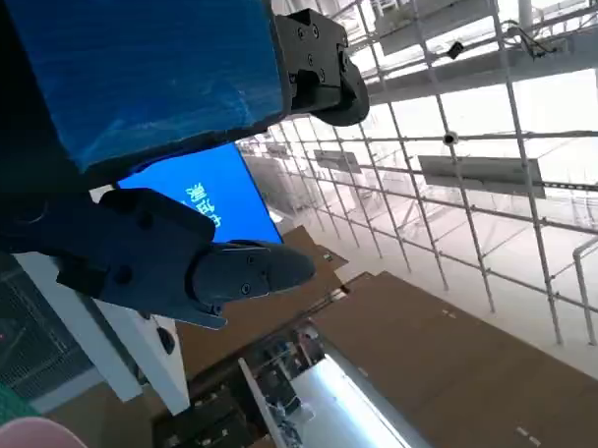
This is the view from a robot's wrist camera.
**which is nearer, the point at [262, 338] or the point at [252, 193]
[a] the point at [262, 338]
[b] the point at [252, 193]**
b

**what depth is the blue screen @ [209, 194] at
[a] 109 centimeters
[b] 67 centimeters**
a

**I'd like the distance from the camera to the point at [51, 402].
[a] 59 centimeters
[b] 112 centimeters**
b

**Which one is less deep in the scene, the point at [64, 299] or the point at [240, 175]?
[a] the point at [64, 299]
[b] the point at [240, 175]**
a

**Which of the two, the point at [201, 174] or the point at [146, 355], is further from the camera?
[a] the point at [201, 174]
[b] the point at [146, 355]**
a

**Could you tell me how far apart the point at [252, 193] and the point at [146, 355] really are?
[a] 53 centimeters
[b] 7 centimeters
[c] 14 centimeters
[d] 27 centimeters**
a

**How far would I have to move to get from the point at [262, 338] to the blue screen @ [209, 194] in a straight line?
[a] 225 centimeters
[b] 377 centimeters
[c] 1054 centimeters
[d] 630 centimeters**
a

